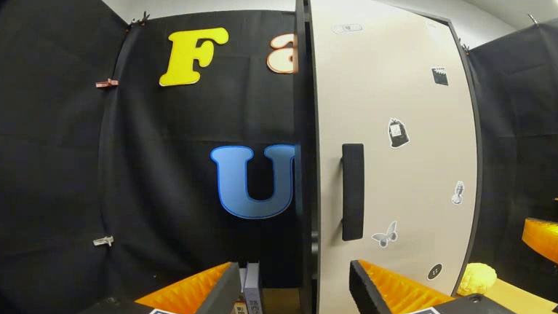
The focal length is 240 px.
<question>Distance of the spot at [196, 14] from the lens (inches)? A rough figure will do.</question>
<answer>32</answer>
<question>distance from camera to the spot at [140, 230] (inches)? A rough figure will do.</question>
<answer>29</answer>
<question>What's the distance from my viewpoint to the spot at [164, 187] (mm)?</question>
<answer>764</answer>
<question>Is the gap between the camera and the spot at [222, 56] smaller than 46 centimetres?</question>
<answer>No.</answer>
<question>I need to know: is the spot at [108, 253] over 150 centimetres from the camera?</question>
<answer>No.</answer>
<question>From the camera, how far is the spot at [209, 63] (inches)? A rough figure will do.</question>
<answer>32</answer>
